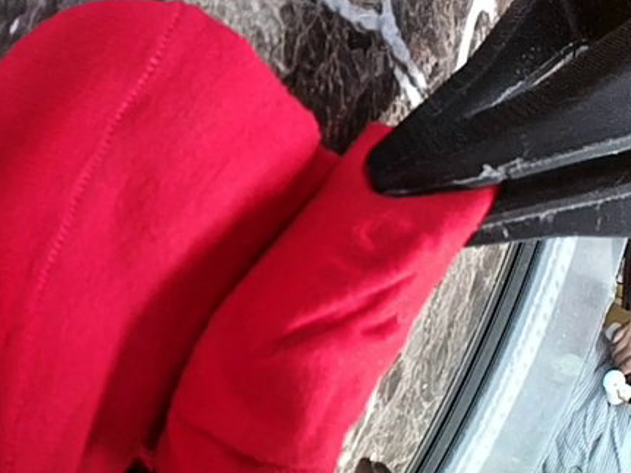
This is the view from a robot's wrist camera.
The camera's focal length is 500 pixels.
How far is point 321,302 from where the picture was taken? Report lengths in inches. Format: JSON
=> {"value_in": 3}
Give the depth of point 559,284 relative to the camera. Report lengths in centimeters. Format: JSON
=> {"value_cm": 31}
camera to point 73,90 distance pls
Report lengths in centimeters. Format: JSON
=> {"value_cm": 6}
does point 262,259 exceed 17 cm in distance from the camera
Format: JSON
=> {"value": false}
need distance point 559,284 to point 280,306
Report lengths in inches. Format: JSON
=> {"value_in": 11}
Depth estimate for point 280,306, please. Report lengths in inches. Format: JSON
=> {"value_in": 3}
